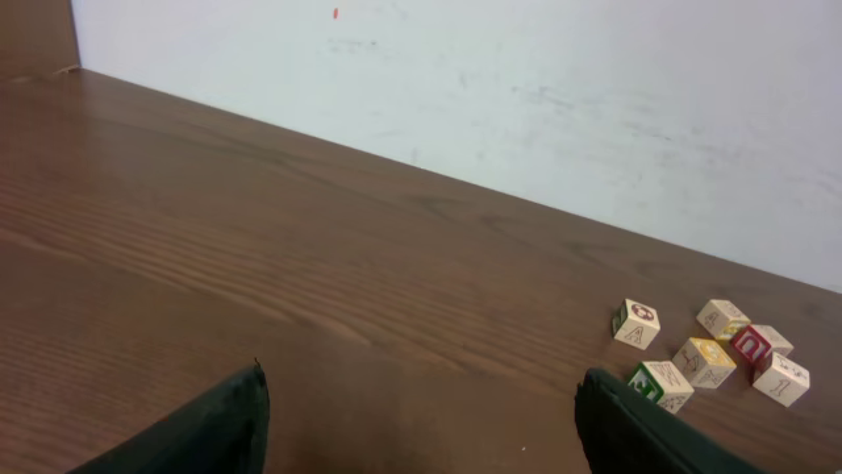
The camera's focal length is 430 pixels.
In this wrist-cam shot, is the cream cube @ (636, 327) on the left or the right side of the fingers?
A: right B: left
A

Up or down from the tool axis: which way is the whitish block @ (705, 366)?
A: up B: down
B

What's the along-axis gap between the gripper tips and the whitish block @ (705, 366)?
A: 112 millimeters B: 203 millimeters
B

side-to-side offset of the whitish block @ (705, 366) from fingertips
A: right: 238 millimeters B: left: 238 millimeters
A

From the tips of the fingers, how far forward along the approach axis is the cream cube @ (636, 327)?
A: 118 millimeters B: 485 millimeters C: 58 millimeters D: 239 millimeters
D

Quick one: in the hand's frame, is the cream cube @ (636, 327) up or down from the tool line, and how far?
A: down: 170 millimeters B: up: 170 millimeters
A

